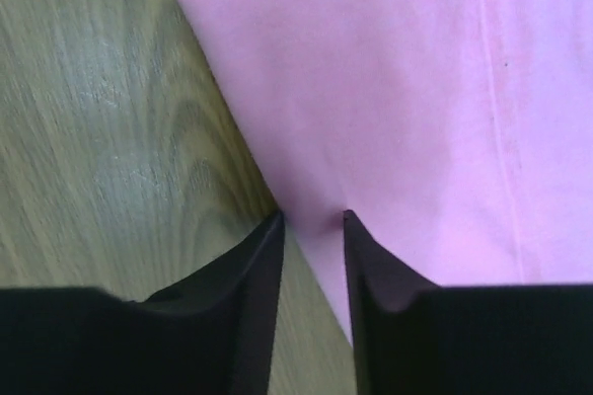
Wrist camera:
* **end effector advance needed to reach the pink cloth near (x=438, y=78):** 3.3 centimetres
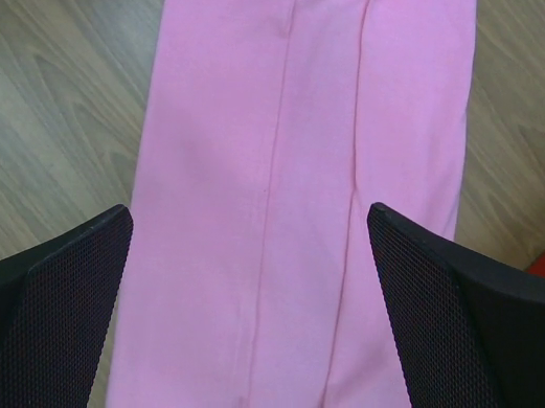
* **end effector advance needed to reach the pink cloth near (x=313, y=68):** 17.6 centimetres
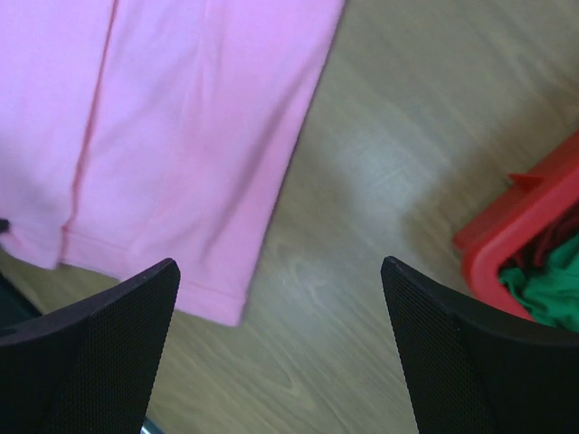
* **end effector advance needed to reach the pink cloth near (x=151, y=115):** 14.2 centimetres
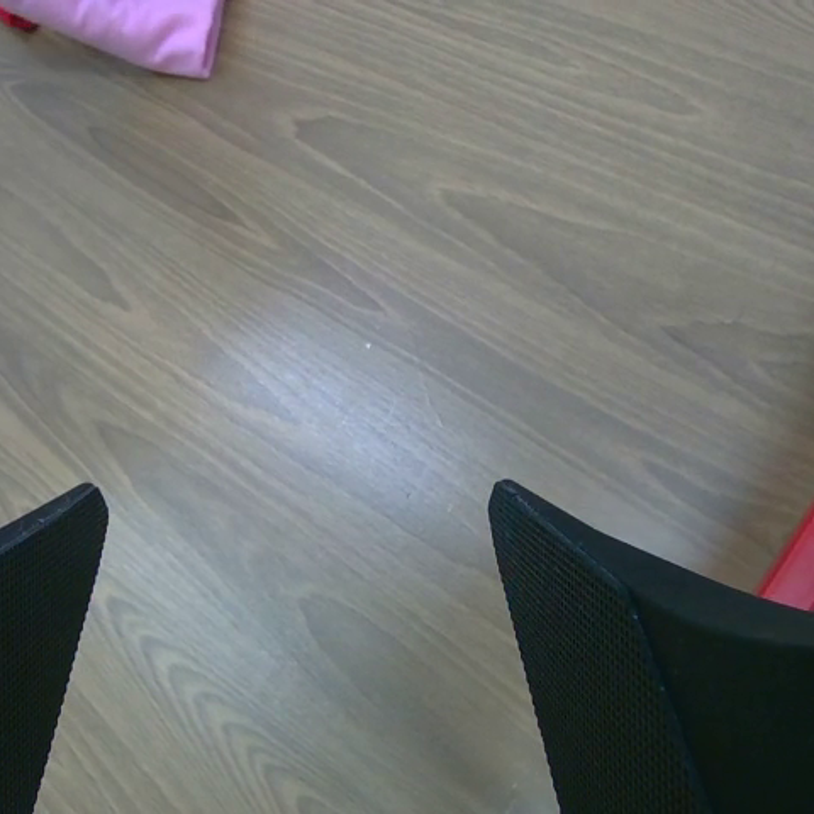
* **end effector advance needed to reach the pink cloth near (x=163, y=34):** 37.8 centimetres
